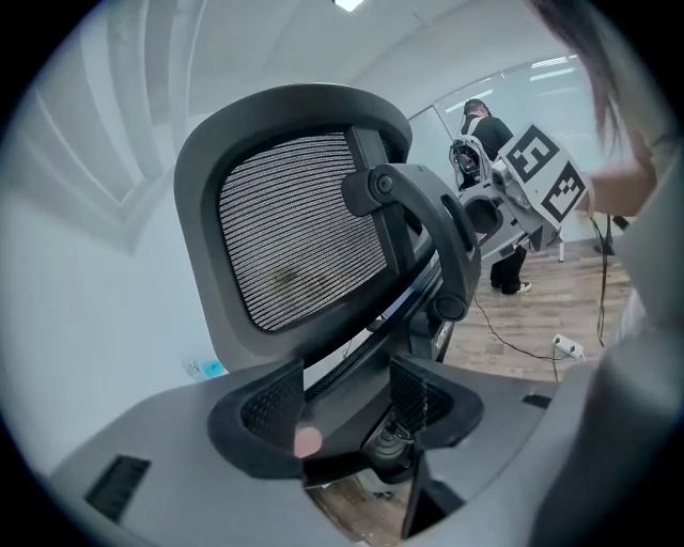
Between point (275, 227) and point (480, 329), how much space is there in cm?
147.8

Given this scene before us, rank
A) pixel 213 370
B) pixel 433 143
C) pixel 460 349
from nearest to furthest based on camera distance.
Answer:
pixel 213 370
pixel 460 349
pixel 433 143

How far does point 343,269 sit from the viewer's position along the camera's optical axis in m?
0.12

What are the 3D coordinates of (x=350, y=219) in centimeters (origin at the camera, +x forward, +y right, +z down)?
(11.8, 0.4, -4.1)

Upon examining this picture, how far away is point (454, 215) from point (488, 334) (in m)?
1.36

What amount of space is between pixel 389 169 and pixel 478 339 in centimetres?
137.4

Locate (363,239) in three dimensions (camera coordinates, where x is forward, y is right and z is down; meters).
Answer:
(0.121, 0.015, -0.026)

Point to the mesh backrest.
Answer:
(298, 236)

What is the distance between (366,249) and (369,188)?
1.79 inches

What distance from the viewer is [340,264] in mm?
116

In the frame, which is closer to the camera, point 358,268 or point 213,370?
point 358,268

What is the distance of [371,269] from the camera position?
12.3 cm

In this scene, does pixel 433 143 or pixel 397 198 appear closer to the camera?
pixel 397 198

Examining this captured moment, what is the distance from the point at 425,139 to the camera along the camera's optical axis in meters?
1.78

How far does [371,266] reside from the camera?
12.3cm

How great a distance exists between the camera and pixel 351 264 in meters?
0.12

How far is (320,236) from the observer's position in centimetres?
11.2

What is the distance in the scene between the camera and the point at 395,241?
0.12m
